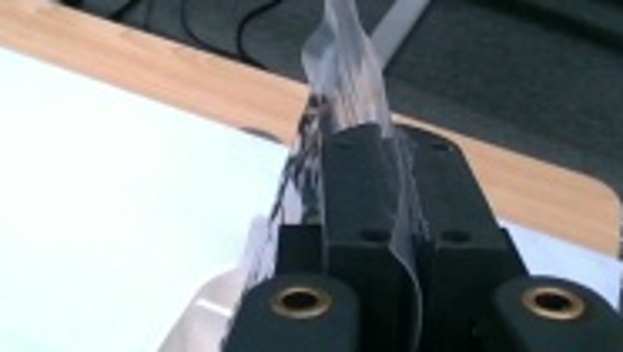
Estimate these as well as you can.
Measured from the camera, the surface at (199,18) sits behind the surface at (269,78) by 106.3cm.
Measured from the camera, the surface at (366,11) sits behind the surface at (102,279) by 130.7cm.
Measured from the camera, the surface at (229,149) sits behind the surface at (443,320) by 39.1cm.
The depth of the surface at (604,35) is 174.9cm.
The distance from the surface at (102,279) to the surface at (269,78) is 21.7cm.
Straight-line distance, the surface at (229,149) to the surface at (366,11): 129.8cm.
Taking depth into account, the surface at (199,18) and the surface at (443,320) are 159.6cm apart.
